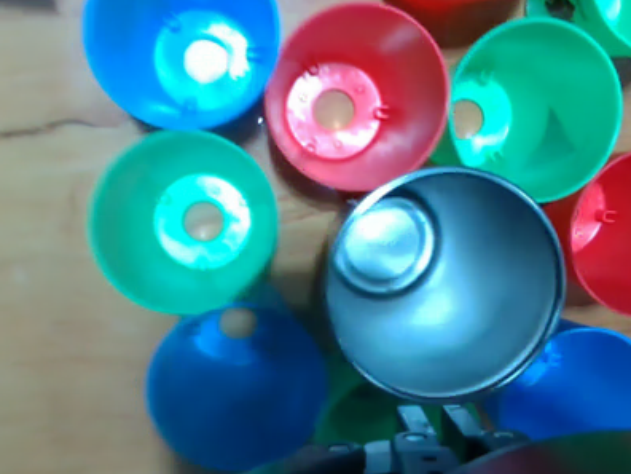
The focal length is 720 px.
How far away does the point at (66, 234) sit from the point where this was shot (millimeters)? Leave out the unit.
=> 383
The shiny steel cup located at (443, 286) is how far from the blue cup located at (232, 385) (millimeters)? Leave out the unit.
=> 124
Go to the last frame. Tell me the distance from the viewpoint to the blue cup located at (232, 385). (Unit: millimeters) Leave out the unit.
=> 378
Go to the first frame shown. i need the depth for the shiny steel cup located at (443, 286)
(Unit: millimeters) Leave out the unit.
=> 381
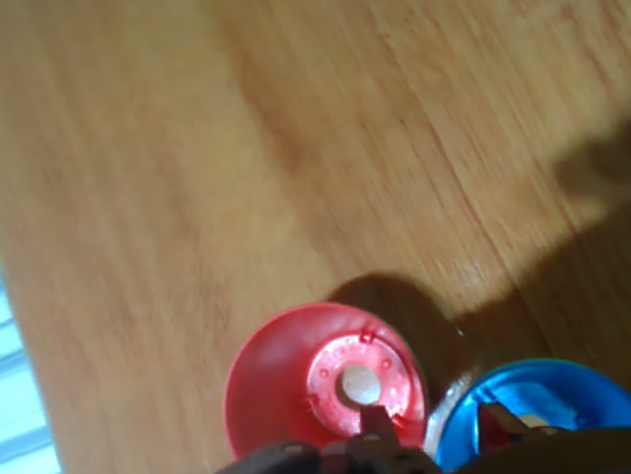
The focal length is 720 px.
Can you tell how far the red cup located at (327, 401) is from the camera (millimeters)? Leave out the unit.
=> 349
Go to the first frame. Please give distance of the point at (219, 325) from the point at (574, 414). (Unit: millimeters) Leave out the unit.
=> 198
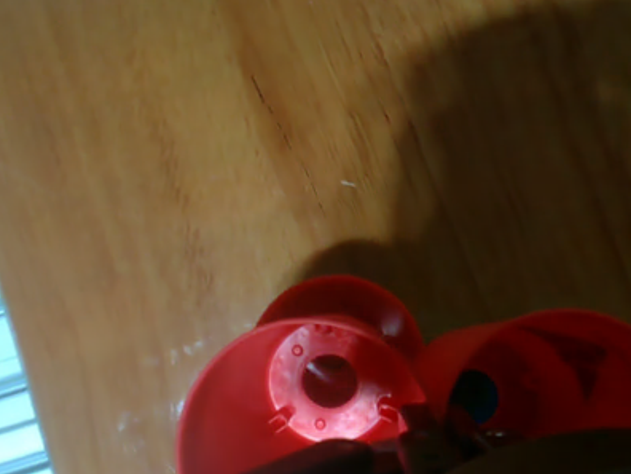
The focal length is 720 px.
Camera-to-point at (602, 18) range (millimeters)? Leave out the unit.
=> 420
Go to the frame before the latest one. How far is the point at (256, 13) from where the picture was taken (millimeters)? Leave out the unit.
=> 393
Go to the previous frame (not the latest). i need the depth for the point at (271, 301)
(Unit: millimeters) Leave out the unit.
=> 375
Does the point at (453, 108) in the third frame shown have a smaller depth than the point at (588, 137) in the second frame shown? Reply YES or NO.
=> NO
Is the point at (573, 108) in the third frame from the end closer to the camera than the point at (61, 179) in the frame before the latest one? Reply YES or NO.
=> YES
